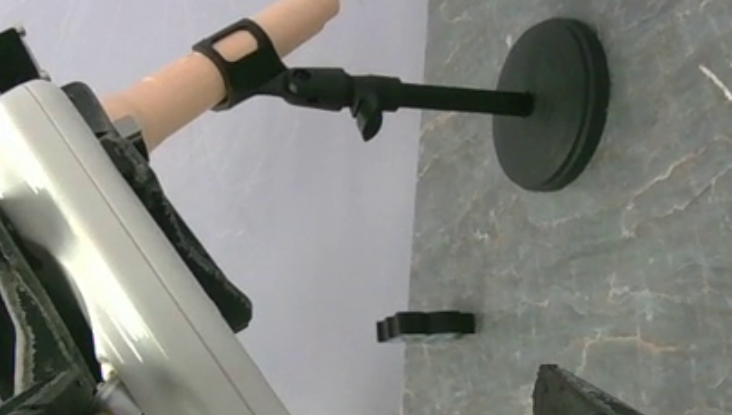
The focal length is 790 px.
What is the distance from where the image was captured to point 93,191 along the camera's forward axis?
0.143 meters

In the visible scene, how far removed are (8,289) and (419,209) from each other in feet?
2.014

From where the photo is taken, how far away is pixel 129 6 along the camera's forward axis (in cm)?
69.8

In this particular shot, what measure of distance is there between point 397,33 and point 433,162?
0.146 meters

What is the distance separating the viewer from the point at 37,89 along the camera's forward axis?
0.151 meters

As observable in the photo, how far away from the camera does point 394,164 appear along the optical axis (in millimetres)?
794

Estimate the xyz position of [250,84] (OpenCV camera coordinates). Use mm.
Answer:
(-70, -74, 483)

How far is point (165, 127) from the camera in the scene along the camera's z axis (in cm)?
44.8

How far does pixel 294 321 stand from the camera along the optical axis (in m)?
0.770

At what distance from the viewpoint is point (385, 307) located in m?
0.804

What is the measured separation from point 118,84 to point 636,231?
0.459m

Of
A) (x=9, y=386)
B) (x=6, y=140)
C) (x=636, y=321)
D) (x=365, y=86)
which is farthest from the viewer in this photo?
(x=365, y=86)

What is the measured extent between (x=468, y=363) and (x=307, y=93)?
10.89 inches

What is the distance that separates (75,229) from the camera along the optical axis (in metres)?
0.141

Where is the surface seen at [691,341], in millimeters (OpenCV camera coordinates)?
(173, 72, 422)

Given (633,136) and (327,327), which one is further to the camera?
(327,327)

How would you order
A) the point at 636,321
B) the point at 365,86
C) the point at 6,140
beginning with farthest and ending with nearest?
1. the point at 365,86
2. the point at 636,321
3. the point at 6,140

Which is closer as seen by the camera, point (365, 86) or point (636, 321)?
point (636, 321)

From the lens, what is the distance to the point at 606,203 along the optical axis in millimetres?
495

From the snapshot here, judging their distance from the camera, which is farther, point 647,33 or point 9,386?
point 647,33

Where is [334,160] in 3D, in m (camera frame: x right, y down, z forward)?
(-0.032, -0.044, 0.774)

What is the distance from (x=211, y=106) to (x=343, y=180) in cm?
32.0
